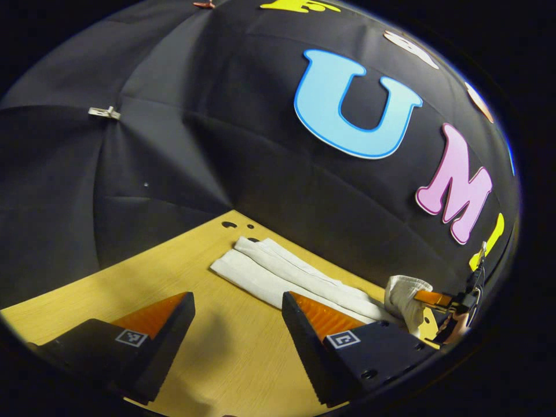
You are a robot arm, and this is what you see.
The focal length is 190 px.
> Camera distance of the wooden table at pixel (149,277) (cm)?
Around 20.3 cm.
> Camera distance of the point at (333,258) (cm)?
Around 58.0 cm.
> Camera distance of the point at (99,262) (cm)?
Around 44.0 cm.
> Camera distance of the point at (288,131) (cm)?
Around 43.4 cm.
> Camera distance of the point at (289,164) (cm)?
Around 47.7 cm.
